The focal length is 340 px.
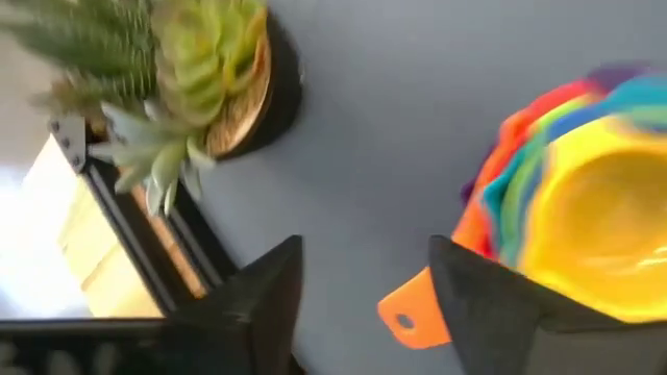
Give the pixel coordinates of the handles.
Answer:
(401, 320)

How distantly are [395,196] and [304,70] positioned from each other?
9.8cm

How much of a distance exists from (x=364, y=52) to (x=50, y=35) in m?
0.151

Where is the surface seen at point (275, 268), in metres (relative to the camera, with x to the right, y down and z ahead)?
(-0.014, 0.018, 0.080)

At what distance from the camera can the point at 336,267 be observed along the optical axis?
0.716 ft

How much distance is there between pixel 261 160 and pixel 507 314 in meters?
0.194

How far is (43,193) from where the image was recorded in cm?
35.2

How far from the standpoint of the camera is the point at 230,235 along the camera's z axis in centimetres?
25.2

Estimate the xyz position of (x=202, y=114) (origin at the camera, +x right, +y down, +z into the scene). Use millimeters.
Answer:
(-62, -36, 156)

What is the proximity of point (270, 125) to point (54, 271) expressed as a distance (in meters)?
0.343

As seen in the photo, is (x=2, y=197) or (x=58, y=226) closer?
(x=58, y=226)

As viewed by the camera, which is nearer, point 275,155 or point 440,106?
point 440,106

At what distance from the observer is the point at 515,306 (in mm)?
63

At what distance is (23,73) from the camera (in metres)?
0.348

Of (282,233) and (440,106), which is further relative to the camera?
(282,233)

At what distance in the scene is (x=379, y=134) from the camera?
0.198 m

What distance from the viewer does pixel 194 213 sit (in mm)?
255

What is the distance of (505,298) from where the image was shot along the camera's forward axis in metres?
0.066
